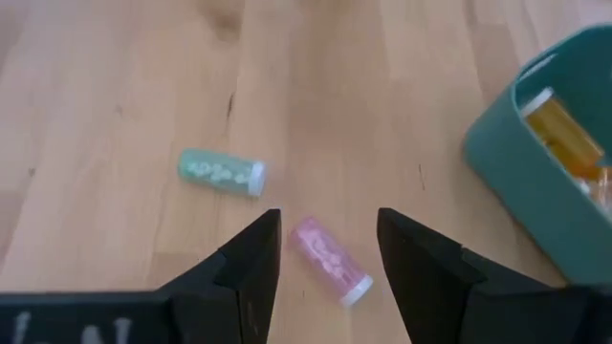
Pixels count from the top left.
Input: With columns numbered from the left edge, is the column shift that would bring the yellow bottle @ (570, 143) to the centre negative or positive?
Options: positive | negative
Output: negative
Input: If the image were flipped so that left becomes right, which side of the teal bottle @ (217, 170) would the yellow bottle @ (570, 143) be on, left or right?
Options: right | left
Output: left
